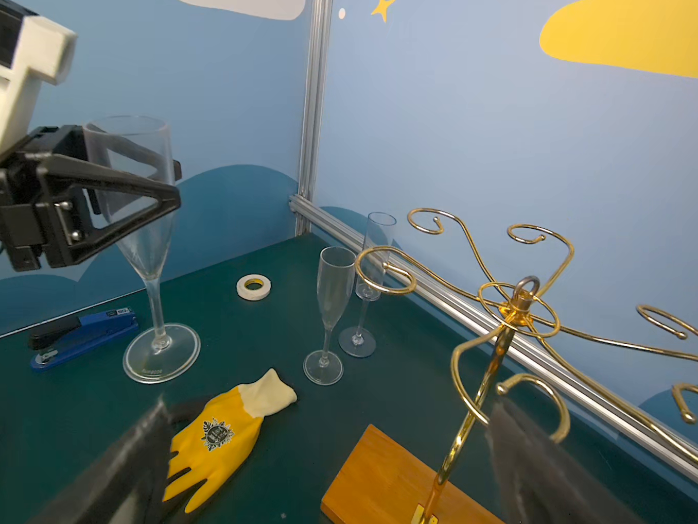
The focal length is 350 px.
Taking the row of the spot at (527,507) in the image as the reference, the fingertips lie above it.
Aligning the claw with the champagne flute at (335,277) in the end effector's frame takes 0.7 inches to the right and 7.6 inches down.
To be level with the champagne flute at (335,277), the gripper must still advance 13.9 inches.
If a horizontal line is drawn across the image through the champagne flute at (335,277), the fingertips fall below it.
